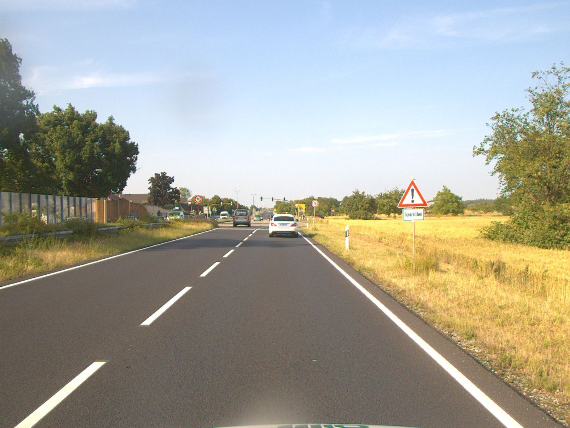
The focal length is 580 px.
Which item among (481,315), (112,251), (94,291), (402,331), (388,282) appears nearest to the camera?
(402,331)

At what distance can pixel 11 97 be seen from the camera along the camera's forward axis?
46.9 m

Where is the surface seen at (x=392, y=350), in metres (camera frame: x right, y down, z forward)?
(1.23, 1.48, 6.58)

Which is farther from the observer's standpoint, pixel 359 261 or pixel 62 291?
pixel 359 261

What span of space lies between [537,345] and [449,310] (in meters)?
2.55

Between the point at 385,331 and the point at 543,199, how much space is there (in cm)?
2474

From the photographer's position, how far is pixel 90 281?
1290 cm

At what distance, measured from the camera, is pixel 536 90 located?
28.2 meters

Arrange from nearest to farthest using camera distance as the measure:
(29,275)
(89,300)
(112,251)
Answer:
(89,300) < (29,275) < (112,251)

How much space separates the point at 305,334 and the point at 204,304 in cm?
281

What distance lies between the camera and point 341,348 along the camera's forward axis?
21.5 feet

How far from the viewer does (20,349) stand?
6.62m

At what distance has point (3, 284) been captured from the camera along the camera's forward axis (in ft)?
42.2

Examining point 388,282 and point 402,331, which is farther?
point 388,282

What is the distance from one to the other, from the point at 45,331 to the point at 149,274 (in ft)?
23.0

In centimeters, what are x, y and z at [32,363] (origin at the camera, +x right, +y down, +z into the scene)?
(-256, 145, 589)

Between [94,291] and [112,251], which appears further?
[112,251]

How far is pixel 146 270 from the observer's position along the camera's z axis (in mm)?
15132

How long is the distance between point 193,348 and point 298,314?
262 centimetres

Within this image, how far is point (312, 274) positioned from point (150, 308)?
6.11 metres

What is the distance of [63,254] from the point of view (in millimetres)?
18063

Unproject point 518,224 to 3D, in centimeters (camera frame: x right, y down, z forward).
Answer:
(1183, 51, 2903)

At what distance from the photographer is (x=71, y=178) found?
233ft
